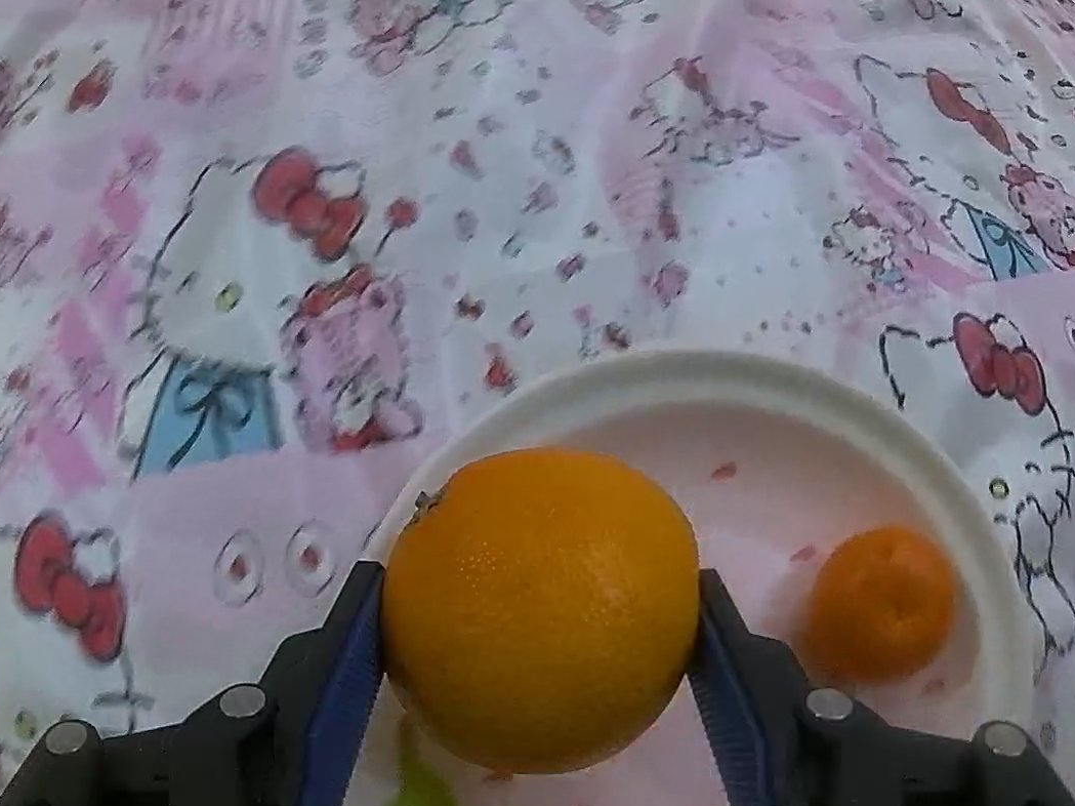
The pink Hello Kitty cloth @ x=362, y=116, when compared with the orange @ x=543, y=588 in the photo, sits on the left.
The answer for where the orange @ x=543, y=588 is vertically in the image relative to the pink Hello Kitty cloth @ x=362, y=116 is down.
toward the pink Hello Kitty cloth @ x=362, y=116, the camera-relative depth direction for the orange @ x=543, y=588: farther
